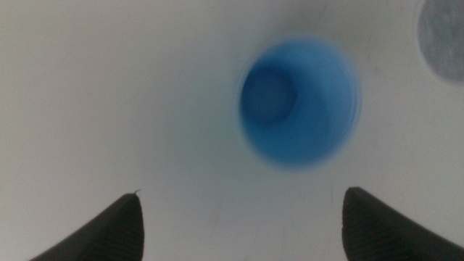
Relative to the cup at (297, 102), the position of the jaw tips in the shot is lower.
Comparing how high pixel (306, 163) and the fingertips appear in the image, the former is higher.
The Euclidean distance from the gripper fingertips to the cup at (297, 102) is 5.4 inches.
